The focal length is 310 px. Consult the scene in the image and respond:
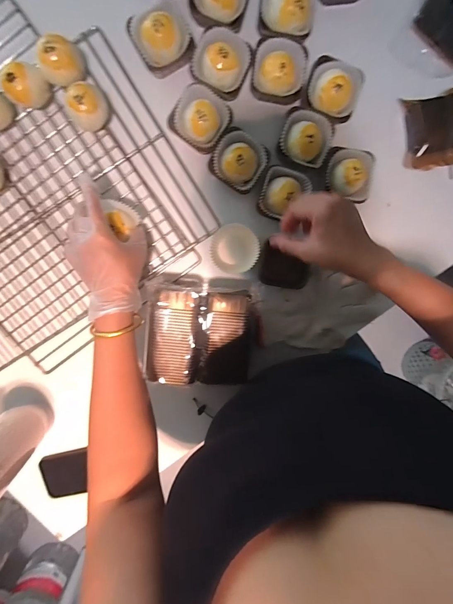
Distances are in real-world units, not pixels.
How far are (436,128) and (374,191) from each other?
0.110 m

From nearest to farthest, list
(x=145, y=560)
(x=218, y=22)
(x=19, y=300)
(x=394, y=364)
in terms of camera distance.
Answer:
(x=145, y=560) → (x=218, y=22) → (x=19, y=300) → (x=394, y=364)

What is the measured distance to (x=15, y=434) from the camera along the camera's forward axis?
1.332 feet

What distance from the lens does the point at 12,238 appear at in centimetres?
45.4

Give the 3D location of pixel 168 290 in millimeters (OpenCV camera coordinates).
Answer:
(-80, -16, 424)

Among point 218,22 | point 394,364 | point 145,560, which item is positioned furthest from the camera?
point 394,364

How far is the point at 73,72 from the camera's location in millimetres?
394

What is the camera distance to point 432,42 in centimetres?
44.3

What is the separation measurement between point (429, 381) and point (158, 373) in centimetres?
118.9

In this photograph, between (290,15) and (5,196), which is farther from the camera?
(5,196)

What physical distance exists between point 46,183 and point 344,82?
438 millimetres

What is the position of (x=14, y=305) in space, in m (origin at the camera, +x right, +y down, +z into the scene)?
(-0.325, 0.005, 0.468)

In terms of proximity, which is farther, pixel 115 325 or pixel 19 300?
pixel 19 300

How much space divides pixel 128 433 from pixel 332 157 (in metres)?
0.458

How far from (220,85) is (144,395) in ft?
1.398

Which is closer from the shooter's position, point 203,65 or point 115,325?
point 115,325

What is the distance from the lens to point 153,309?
1.404 ft

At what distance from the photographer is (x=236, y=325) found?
43.7 centimetres

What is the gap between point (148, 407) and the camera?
37.2 centimetres

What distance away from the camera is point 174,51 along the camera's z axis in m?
0.409

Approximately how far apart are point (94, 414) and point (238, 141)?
0.399m

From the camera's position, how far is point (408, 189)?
1.611 ft

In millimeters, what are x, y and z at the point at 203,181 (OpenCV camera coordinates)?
(-36, -185, 468)
